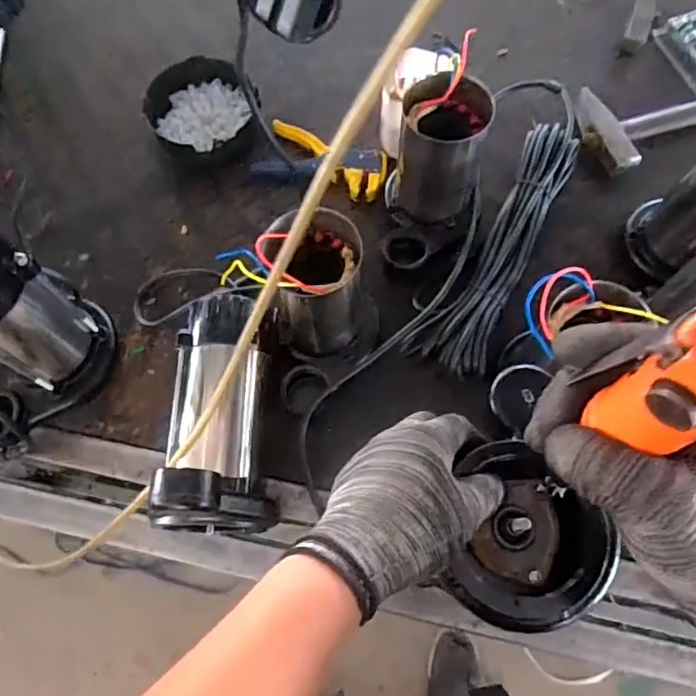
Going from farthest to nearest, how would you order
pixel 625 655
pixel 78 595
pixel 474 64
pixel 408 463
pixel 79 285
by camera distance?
pixel 78 595, pixel 474 64, pixel 79 285, pixel 625 655, pixel 408 463

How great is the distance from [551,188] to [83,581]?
1.352 m

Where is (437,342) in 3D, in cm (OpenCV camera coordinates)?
(9.8, -0.6, 62.3)

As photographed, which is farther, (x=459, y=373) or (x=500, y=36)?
(x=500, y=36)

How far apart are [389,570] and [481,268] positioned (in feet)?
1.398

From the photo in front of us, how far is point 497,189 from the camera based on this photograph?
73.7 cm

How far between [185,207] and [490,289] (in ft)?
1.319

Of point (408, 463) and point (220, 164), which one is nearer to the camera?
point (408, 463)

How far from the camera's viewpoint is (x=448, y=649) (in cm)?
122.0

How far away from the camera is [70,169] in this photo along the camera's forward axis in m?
0.742

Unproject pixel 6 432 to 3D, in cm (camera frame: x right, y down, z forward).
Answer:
(-33.5, 8.3, 56.2)

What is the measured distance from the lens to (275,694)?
0.864 feet

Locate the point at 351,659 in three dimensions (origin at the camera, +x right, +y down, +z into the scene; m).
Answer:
(0.008, 0.686, 1.258)

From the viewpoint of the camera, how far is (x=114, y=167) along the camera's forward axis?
29.61 inches

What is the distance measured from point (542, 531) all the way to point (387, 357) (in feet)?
0.944

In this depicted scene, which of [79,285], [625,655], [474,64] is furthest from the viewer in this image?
[474,64]

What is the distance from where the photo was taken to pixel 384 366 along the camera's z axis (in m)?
0.635

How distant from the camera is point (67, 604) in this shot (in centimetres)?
136.5

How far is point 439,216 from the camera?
65.2cm

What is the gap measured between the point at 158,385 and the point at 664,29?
85.2cm

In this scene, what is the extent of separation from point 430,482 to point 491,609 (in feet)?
0.306

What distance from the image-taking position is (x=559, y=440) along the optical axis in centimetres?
26.2
